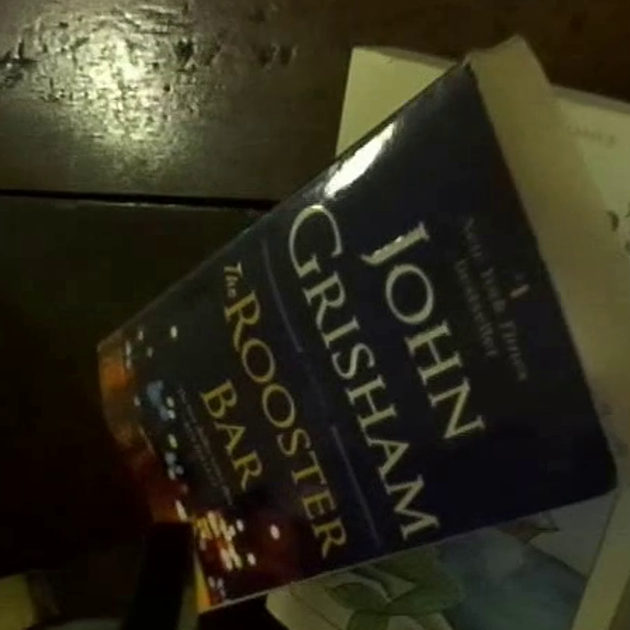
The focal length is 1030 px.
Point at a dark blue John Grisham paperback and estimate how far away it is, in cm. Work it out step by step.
Position in the image: (346, 400)
Edge pixels: (276, 209), (403, 547)
Apparent size = sqrt((403 - 276)^2 + (547 - 209)^2) = 361 px
Real size ≈ 10.1 cm
Depth = focal length * real size / apparent size = 1030 * 10.1 / 361 = 28.8 cm
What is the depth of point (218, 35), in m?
0.375
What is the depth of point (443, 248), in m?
0.250
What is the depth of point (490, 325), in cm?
24.5
